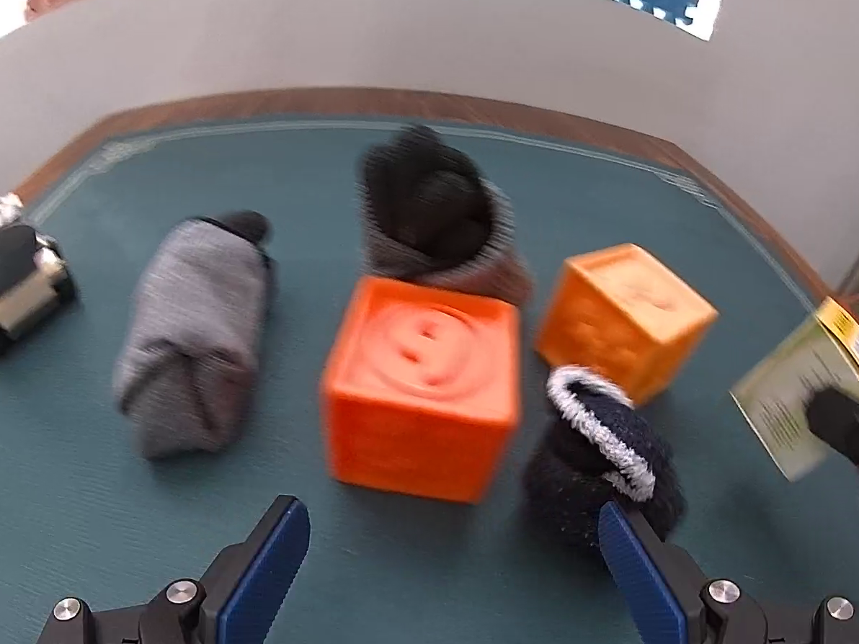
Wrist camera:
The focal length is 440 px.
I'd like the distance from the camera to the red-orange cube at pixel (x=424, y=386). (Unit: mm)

approximately 125 millimeters

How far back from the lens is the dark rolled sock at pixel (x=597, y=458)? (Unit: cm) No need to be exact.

approximately 11 centimeters

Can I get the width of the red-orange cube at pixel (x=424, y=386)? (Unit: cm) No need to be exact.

approximately 6 centimeters

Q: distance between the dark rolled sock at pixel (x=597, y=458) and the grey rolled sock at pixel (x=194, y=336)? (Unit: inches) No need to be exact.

approximately 5 inches

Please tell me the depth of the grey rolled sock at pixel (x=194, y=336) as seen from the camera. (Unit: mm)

approximately 128 millimeters

